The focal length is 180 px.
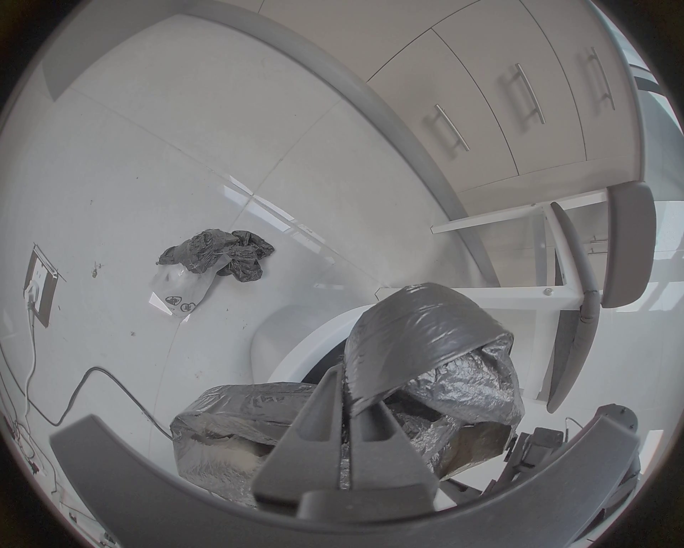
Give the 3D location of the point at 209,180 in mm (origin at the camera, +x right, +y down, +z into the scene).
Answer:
(-241, -170, 269)

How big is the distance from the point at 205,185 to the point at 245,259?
0.585 feet

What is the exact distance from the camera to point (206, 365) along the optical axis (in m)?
0.258

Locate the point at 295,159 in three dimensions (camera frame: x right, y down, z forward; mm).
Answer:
(-103, -252, 361)

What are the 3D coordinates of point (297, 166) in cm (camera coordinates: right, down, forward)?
(-9.7, -23.6, 36.4)

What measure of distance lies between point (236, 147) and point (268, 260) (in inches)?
9.51

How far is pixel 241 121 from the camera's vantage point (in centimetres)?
29.0

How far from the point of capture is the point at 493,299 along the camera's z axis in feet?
0.789

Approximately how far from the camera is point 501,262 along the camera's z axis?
2.390ft

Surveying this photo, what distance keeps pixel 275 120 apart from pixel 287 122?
29 mm

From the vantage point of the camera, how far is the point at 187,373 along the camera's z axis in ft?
0.778

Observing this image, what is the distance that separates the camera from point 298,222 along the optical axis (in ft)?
1.195

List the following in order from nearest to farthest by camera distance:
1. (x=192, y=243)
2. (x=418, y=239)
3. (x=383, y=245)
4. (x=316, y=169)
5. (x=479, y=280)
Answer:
(x=192, y=243) < (x=316, y=169) < (x=383, y=245) < (x=418, y=239) < (x=479, y=280)

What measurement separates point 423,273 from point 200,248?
0.610 m

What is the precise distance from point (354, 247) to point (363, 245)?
1.25 inches

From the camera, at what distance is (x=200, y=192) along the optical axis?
0.261 m

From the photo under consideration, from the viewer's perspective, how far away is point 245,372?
29.5 cm

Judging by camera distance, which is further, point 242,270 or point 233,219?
point 233,219

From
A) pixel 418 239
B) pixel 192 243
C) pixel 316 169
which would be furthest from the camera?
pixel 418 239

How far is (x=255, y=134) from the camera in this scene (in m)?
0.309

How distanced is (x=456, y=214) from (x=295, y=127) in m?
0.665

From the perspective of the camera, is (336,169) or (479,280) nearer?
(336,169)
